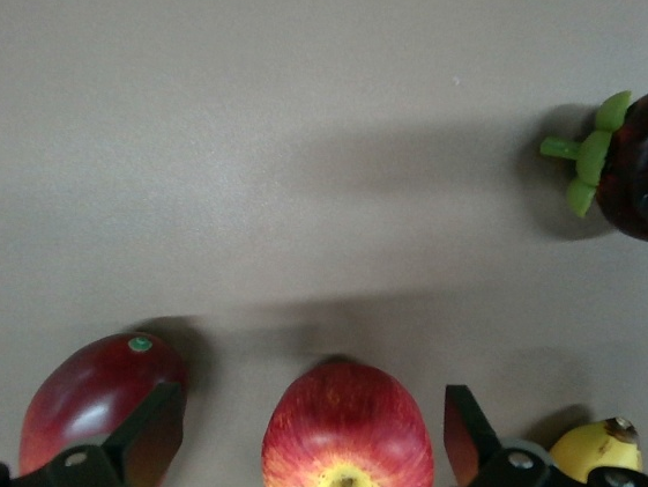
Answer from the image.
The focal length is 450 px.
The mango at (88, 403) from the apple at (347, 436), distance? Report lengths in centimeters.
approximately 10.8 cm
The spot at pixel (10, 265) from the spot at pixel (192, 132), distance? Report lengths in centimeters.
approximately 12.0 cm
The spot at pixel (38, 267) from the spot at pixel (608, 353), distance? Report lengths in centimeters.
approximately 29.6 cm
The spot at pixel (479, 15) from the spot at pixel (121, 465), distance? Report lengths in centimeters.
approximately 22.0 cm
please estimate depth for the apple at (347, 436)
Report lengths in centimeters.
approximately 16.9 cm
